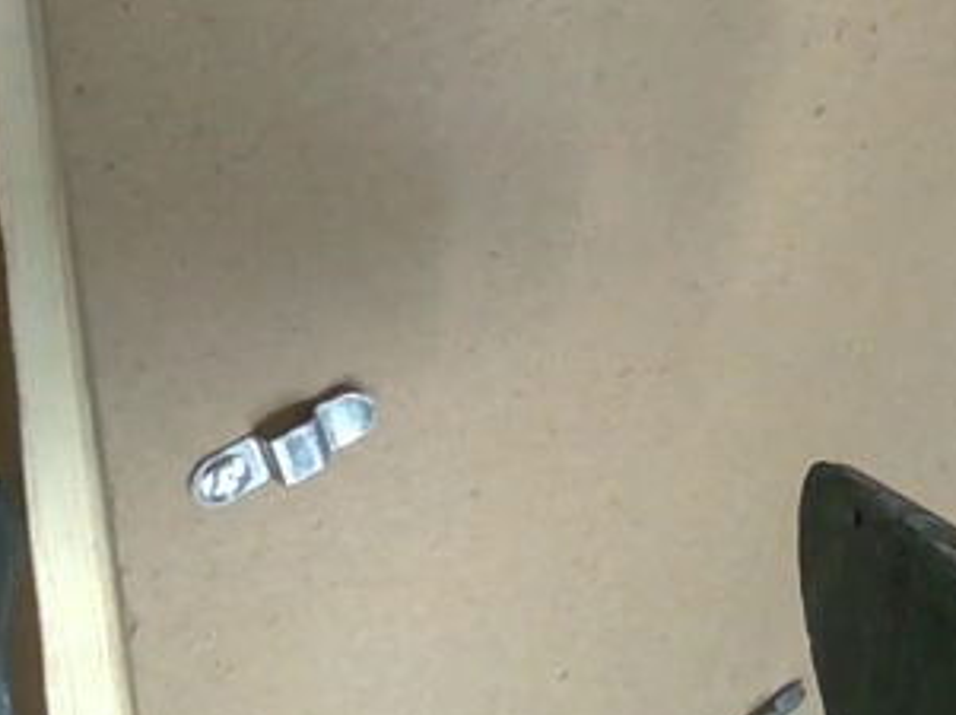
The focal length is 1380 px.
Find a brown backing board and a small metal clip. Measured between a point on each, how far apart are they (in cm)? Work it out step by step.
Brown backing board: at (903, 23), depth ≈ 17.8 cm
Small metal clip: at (287, 456), depth ≈ 16.1 cm
Difference across the image ≈ 9.6 cm
Depth difference = 17.8 - 16.1 = 1.7 cm
Total distance = √(difference across the image² + depth difference²) = √(9.6² + 1.7²) = 9.7 cm
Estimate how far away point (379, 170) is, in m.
0.150
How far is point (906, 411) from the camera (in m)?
0.228
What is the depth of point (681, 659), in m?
0.233
